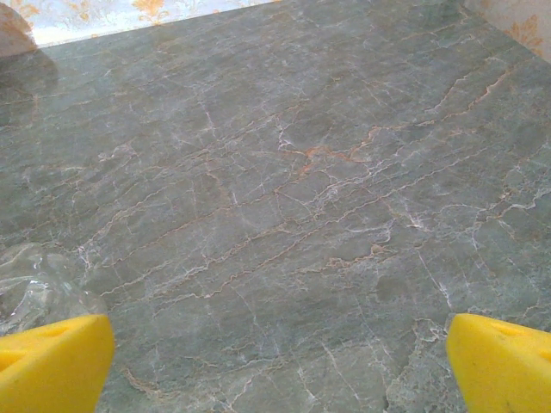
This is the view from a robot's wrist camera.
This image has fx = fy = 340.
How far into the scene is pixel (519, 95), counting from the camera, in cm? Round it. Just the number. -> 24
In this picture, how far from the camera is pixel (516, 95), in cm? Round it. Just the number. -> 24
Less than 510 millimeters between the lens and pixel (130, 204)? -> yep
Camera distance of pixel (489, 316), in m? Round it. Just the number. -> 0.15
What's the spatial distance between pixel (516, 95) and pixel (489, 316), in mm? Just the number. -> 178
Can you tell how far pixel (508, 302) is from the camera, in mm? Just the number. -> 153
